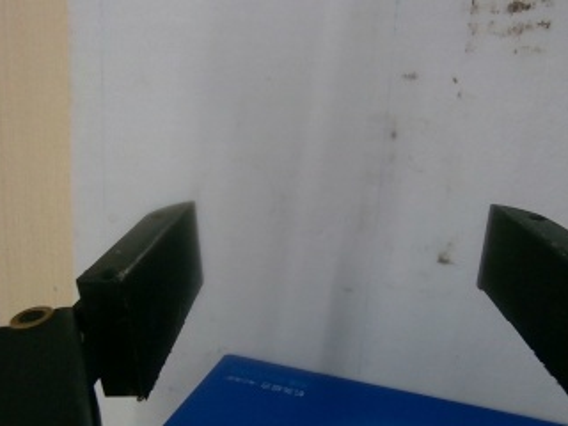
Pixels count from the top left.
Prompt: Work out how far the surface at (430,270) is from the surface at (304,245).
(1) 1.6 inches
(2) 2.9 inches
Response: 2

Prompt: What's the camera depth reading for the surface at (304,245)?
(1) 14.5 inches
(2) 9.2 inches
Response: 2

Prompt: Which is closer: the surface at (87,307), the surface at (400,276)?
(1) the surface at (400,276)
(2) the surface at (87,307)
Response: 2

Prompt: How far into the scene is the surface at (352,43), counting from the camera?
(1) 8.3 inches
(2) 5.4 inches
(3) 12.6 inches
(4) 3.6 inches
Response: 1

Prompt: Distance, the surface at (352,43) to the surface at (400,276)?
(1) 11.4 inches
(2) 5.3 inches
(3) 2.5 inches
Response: 2

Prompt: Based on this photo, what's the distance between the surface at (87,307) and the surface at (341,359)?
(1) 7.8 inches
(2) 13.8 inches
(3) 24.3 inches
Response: 1

